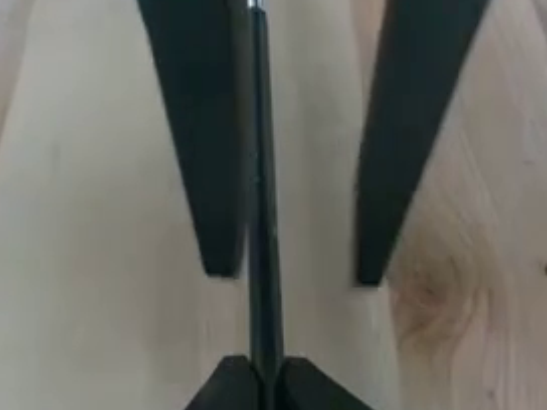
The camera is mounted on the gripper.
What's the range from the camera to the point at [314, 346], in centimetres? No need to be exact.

11 cm

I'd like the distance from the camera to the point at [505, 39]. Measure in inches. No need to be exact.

6 in

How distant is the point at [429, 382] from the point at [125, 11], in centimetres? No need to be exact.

13 cm

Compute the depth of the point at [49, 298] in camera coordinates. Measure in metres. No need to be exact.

0.12 m

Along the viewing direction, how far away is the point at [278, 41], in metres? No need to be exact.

0.17 m

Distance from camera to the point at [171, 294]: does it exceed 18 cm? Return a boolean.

false

